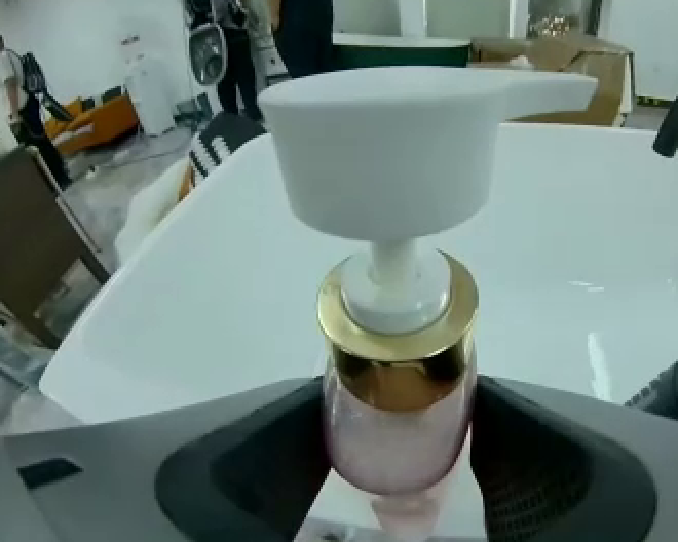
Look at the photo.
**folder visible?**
nope

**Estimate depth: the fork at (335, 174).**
not in frame

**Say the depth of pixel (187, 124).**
~3.258 metres

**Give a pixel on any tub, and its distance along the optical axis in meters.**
(592, 226), 0.544 metres

